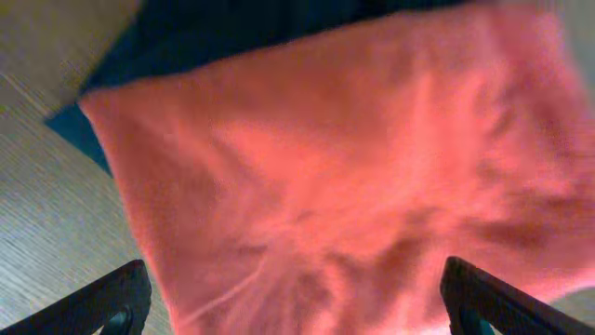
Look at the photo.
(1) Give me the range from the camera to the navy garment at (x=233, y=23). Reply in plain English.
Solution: In camera coordinates, the navy garment at (x=233, y=23) has a depth of 20.9 centimetres.
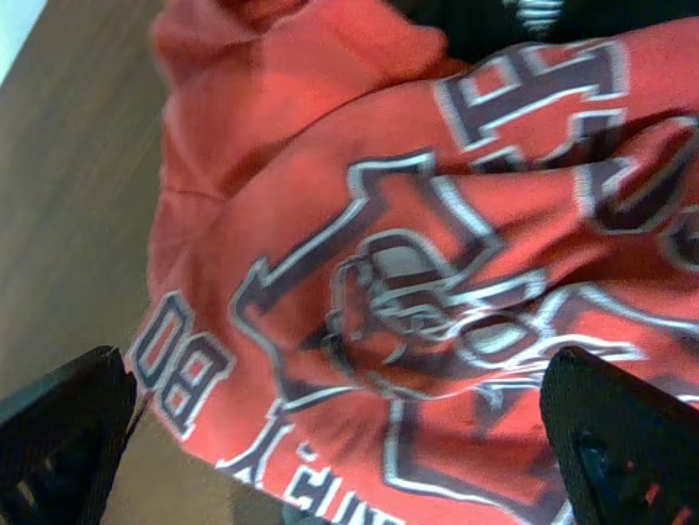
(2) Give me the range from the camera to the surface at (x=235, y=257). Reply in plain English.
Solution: In camera coordinates, the surface at (x=235, y=257) has a depth of 18.5 centimetres.
